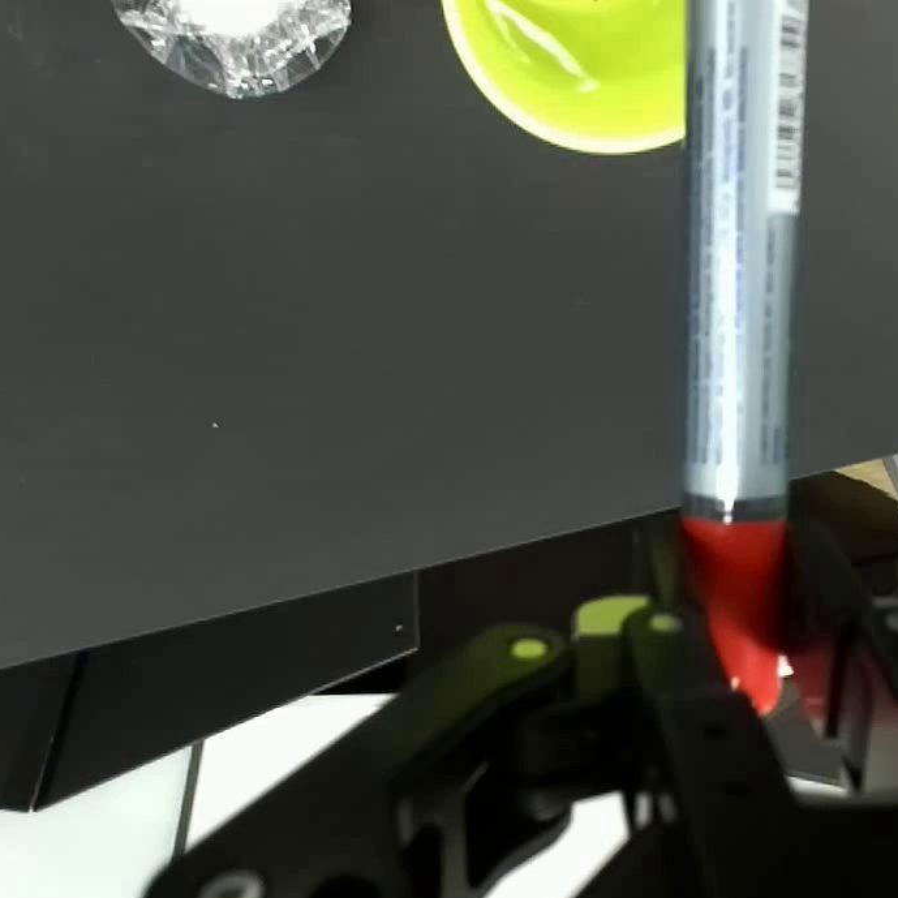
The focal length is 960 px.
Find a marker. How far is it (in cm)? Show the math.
Pixel: (752, 119)
Edges: (689, 352), (789, 355)
Size in the image = √((789 - 689)² + (355 - 352)²) = 100 px
Real size ≈ 1.6 cm
Distance from the camera = focal length × real size / size in the image = 960 × 1.6 / 100 = 15.4 cm
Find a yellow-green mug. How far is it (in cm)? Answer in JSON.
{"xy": [574, 63], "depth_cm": 26.8}
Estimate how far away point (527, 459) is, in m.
0.467
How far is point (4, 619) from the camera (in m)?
0.512
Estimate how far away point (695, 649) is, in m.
0.122
